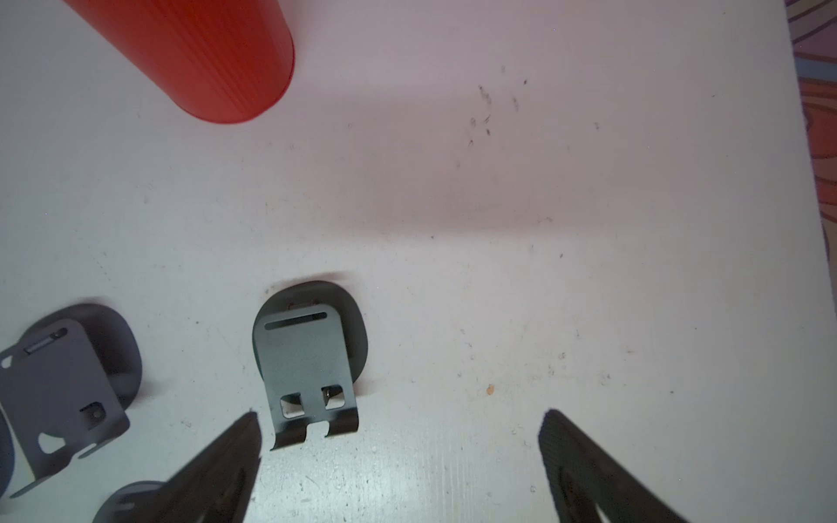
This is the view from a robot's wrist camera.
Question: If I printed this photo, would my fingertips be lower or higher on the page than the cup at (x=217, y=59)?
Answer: lower

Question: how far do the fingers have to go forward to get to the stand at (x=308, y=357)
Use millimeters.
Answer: 91 mm

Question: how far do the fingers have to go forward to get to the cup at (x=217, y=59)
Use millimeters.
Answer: 156 mm

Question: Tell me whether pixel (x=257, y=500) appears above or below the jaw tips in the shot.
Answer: below

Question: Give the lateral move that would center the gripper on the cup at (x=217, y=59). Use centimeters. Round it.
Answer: 12 cm to the left

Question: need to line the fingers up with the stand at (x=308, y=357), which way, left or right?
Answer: left

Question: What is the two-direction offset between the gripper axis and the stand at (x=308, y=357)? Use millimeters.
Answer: 68 mm to the left, then 59 mm down

